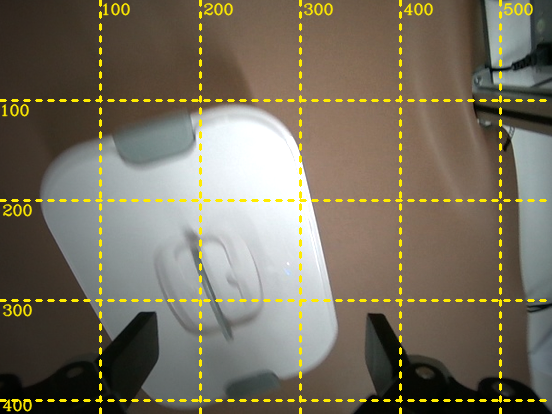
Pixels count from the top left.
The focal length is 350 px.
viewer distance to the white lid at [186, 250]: 34 cm
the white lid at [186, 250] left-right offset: left by 9 cm
